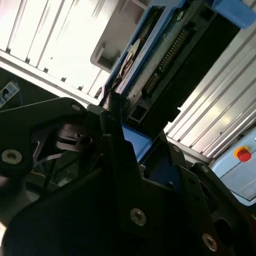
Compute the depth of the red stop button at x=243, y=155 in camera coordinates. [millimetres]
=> 507
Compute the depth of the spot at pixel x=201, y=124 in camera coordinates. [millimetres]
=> 526
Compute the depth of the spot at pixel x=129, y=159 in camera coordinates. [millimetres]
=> 90
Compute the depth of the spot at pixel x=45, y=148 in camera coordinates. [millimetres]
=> 101
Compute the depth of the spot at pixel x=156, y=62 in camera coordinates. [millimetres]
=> 127
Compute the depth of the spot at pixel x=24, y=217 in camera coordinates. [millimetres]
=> 58
